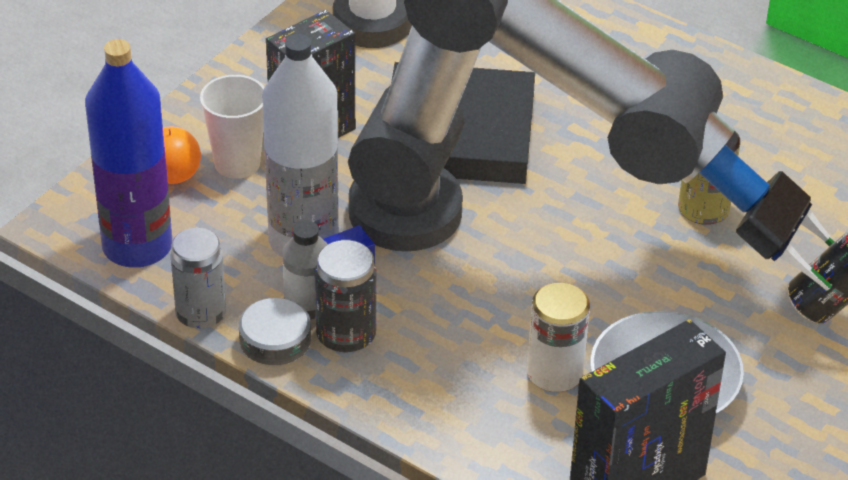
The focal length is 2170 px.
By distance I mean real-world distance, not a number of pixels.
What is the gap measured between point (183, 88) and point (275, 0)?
120.4 centimetres

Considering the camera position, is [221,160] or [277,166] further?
[221,160]

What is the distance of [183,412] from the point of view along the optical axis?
2047 mm

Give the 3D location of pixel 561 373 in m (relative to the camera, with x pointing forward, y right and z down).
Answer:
(2.508, 0.159, 0.154)

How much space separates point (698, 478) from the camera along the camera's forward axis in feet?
8.011

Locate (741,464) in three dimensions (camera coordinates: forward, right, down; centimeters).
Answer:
(246.0, 36.0, 25.4)

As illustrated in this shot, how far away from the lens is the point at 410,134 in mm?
2597

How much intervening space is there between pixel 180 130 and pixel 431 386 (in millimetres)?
496

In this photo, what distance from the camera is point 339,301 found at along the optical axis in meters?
2.508

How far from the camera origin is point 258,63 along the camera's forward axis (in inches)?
116.57

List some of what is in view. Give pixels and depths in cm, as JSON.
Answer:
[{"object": "bottle", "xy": [300, 145], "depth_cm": 255.1}]

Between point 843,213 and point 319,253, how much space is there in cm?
70.2

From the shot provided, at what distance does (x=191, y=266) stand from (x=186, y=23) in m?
1.590

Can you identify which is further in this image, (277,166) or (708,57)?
(708,57)

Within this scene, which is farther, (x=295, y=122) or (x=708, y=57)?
(x=708, y=57)

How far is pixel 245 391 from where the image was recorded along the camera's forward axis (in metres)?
3.381

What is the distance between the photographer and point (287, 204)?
2.621 m

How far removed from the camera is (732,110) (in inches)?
114.46
